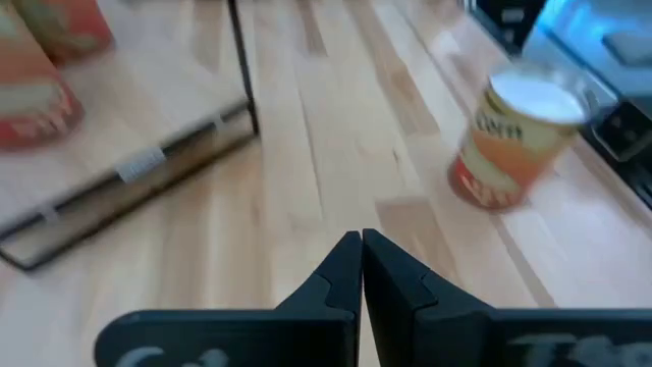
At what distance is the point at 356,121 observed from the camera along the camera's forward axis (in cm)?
33.7

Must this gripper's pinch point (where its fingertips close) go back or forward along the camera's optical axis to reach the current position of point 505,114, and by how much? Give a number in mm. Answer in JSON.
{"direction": "forward", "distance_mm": 99}

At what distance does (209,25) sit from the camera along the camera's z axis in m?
0.44

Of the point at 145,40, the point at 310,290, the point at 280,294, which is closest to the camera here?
the point at 310,290

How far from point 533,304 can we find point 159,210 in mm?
288

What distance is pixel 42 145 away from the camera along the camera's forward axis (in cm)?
23.3

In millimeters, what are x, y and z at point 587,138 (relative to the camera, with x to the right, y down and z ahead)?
(257, -49, 326)

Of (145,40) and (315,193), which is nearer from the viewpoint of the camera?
(315,193)

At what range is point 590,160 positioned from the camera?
1.027 ft

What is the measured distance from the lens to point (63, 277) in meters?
0.23

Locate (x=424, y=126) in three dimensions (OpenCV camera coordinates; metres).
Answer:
(0.097, -0.061, 0.336)

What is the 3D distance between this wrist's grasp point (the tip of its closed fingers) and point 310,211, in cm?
16.3

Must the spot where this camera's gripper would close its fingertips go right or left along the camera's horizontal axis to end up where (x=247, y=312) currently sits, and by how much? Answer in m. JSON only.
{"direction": "left", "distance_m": 0.019}

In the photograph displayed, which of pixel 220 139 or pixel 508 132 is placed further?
pixel 220 139

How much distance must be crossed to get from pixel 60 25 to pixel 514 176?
379 millimetres

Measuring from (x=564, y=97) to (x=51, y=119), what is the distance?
35.3 cm

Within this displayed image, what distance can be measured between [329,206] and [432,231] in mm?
85

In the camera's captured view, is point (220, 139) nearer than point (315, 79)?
Yes

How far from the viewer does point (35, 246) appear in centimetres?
23.8

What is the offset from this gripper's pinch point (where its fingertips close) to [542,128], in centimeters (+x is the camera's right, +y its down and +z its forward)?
(12.0, -5.4, 9.0)

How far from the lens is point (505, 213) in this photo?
0.899ft

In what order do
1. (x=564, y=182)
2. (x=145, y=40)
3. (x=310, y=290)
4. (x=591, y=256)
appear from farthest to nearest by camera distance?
(x=145, y=40) → (x=564, y=182) → (x=591, y=256) → (x=310, y=290)

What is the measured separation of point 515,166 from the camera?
0.746ft

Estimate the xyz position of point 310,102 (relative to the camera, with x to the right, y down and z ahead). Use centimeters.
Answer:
(-2.0, -9.0, 35.3)

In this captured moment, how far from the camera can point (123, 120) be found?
0.847ft

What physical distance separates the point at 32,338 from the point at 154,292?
0.236 feet

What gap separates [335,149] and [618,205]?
0.824ft
